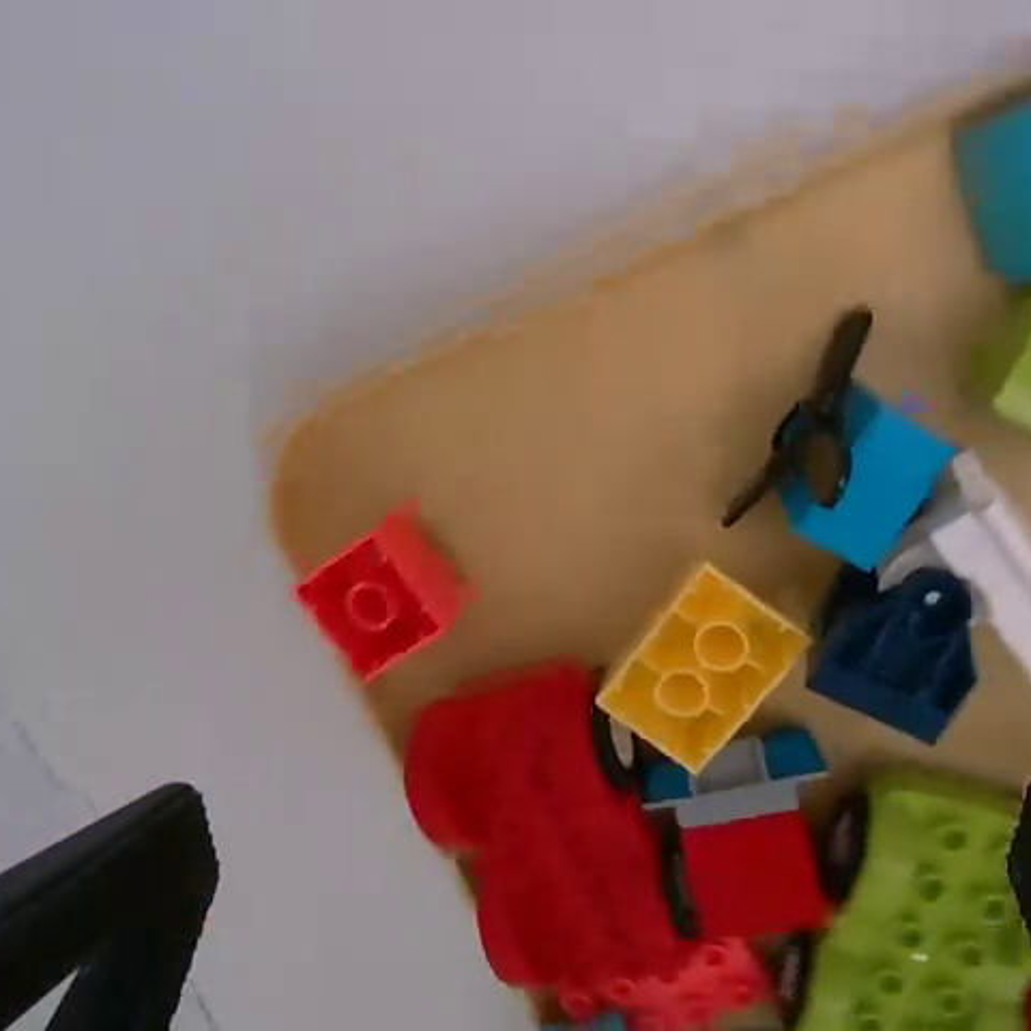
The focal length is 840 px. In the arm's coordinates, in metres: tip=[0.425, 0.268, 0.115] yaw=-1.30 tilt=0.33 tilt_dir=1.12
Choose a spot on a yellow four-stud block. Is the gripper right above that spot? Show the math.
Yellow four-stud block: at (701, 669)
Going straight down, the gripper lands at: (740, 534)
Offset right in the image ≈ -0.007 m
Offset up in the image ≈ -0.031 m
Image right, in the arm's axes = (cos(yaw), sin(yaw)) = (cos(-1.30), sin(-1.30)) = (0.267, -0.964)
Image up, in the arm's axes = (-sin(yaw), cos(yaw)) = (0.964, 0.267)
Move = offset right · image right + offset up · image up = -0.007 · (0.267, -0.964) + (-0.031) · (0.964, 0.267) = (-0.032, -0.002) m
Target = tip + move = (0.425, 0.268) + (-0.032, -0.002) = (0.393, 0.266) m
Distance to move = √((-0.032)² + (-0.002)²) = 0.032 m
Lined up (within 0.02 m)? 0.032 ≥ 0.02, so no
